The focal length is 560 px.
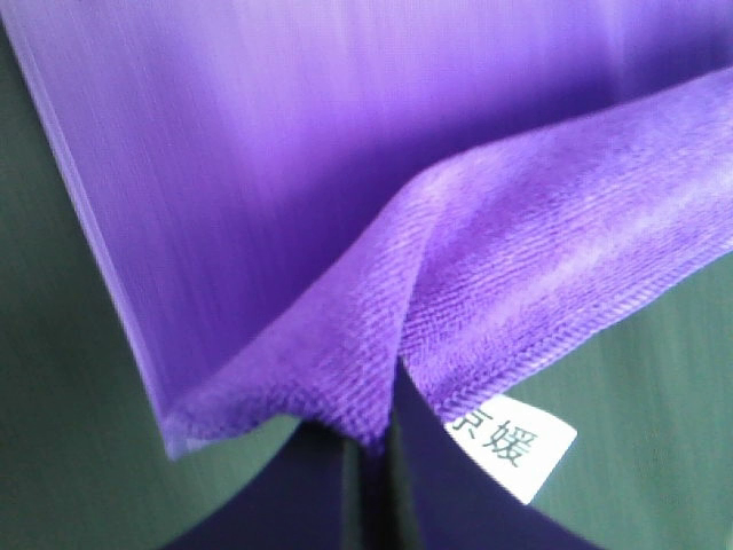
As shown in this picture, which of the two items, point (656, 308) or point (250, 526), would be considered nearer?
point (250, 526)

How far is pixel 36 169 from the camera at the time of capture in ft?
0.538

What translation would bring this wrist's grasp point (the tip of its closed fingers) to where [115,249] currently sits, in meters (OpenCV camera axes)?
(-0.073, -0.032, 0.046)

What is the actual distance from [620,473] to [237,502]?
0.240 m

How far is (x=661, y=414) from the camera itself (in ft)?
0.870

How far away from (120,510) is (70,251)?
82mm

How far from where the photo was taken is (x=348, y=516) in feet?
0.217

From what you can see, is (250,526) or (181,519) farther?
(181,519)

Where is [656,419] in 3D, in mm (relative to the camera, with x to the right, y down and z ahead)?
(135, 79, 264)

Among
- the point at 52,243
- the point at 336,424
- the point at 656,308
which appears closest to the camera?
the point at 336,424

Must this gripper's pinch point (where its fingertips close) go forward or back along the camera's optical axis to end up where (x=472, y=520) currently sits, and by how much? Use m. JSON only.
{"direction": "back", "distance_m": 0.057}

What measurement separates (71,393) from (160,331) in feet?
0.103

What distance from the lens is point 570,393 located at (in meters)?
0.245

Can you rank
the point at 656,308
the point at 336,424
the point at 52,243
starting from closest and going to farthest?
the point at 336,424 → the point at 52,243 → the point at 656,308

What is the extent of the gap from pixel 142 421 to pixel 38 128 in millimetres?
93

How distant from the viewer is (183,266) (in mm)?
173

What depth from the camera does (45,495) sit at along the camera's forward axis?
0.169 m

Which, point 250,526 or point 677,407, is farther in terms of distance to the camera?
point 677,407

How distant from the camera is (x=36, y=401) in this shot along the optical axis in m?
0.167

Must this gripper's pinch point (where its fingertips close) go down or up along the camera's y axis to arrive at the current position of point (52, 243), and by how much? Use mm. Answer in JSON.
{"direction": "up", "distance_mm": 34}

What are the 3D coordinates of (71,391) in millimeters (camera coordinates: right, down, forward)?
(-87, 42, 171)

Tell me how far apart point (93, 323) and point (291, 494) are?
12.5 centimetres

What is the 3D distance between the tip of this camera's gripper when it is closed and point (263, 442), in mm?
88

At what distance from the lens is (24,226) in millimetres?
164

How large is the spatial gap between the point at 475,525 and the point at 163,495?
0.150 m

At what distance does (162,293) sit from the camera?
172 millimetres

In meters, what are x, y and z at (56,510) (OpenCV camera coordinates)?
(-0.092, 0.078, 0.171)
